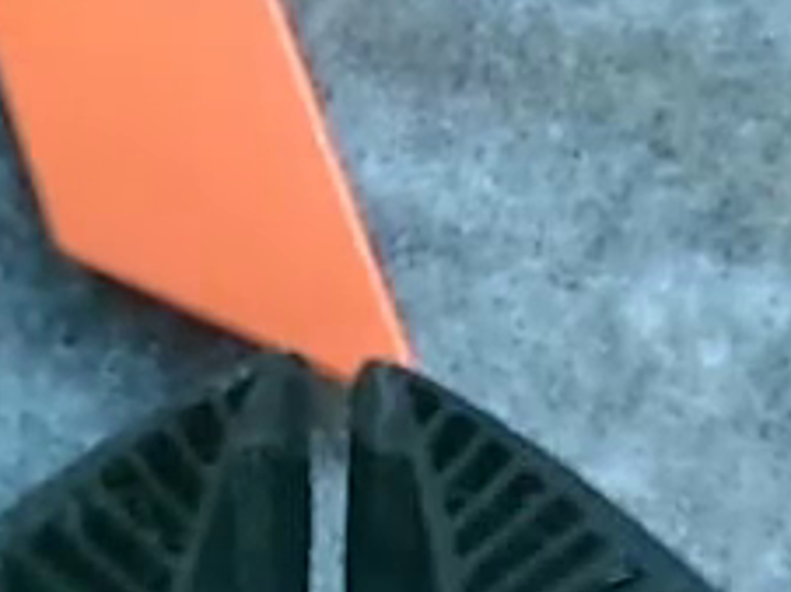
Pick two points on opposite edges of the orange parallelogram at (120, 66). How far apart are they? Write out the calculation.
Physical size: about 2.5 cm
Endpoints: (6, 109), (282, 7)
Apparent size = sqrt((282 - 6)^2 + (109 - 7)^2) = 294 px
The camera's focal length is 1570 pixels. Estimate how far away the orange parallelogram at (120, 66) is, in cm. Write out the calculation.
Distance from the camera = focal length * physical size / apparent size = 1570 * 2.5 / 294 = 13.4 cm
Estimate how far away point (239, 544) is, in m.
0.109
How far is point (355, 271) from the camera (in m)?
0.135
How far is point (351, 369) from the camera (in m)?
0.133
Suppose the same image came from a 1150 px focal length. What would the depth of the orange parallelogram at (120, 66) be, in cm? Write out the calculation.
Distance from the camera = focal length * physical size / apparent size = 1150 * 2.5 / 294 = 9.8 cm
